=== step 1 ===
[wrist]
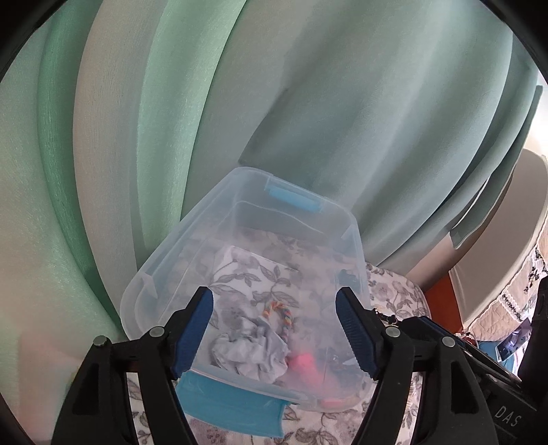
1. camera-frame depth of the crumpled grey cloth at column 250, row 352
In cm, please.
24.5 cm
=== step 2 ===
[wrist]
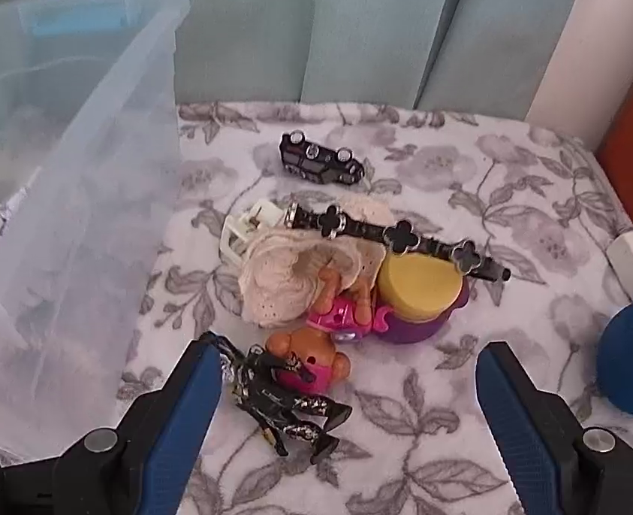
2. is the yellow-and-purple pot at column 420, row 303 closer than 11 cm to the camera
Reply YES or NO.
NO
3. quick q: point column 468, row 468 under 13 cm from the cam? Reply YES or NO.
NO
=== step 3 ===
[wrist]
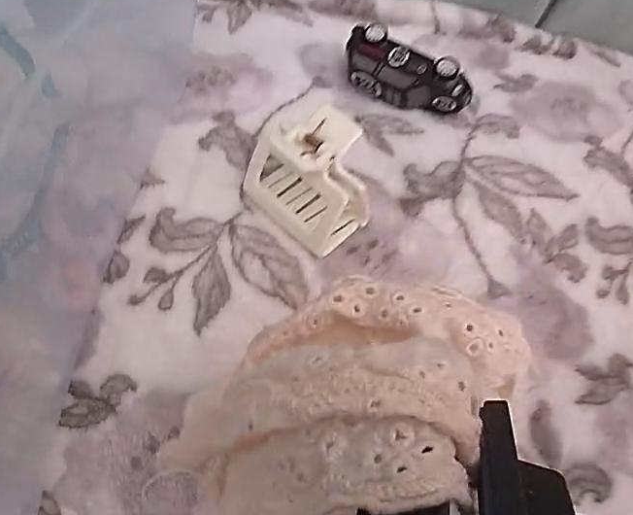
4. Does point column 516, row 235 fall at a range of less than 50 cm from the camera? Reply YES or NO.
YES
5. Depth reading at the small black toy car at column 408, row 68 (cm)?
28.7 cm
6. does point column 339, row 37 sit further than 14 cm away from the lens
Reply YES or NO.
YES
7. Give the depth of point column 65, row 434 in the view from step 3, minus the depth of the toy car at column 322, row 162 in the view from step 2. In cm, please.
-15.7 cm
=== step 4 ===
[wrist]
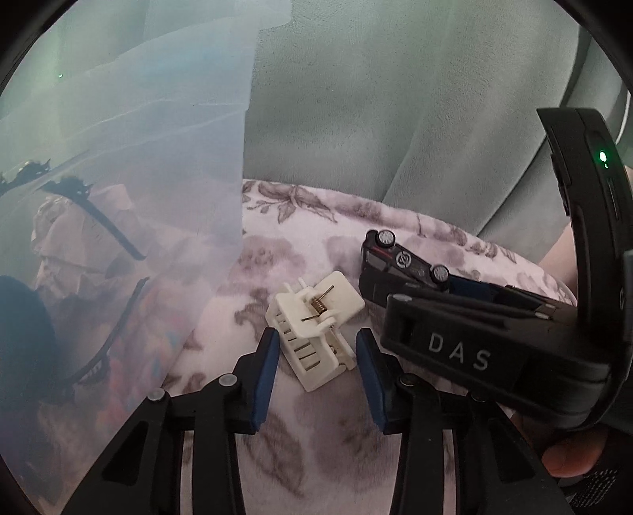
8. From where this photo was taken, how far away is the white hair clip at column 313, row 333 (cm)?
11.6 cm
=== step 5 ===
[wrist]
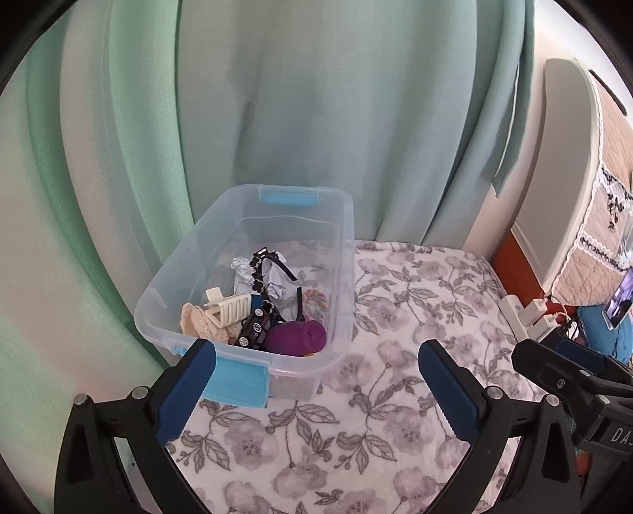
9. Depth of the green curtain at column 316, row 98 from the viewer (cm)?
28.2 cm
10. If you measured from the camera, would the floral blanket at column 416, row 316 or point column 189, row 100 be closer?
Point column 189, row 100
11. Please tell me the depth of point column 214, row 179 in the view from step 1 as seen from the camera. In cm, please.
31.3 cm
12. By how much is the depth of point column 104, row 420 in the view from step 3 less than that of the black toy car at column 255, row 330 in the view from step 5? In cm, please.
4.9 cm
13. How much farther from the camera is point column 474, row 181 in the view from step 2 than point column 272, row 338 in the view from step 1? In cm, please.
10.6 cm
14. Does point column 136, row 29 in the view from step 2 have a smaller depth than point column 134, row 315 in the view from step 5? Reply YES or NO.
NO
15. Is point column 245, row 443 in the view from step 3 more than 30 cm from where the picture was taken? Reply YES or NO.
NO
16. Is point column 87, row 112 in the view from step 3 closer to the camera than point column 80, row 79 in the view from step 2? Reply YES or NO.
YES
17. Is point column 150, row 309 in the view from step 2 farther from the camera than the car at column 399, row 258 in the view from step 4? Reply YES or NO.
YES
